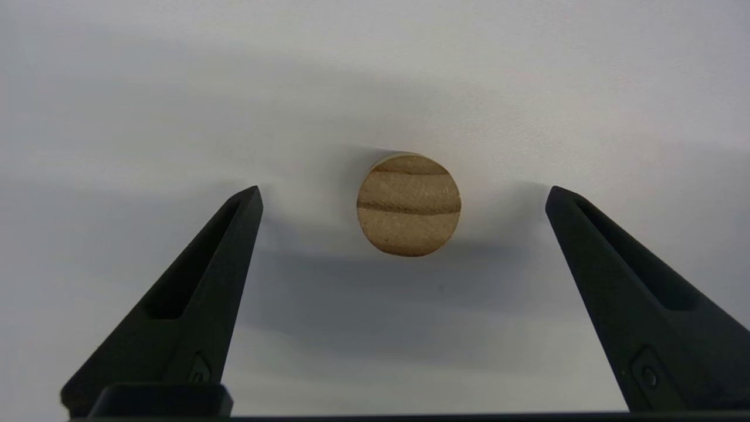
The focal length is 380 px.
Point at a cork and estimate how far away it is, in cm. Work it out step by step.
Location: (410, 198)
Endpoints: (359, 192), (459, 217)
Span in pixels = sqrt((459 - 359)**2 + (217 - 192)**2) = 103 px
Real span ~ 3.1 cm
Distance from the camera = focal length * real span / span in pixels = 380 * 3.1 / 103 = 11.4 cm
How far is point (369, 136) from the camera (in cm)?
13.1
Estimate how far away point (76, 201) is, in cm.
14.3
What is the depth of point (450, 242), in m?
0.139
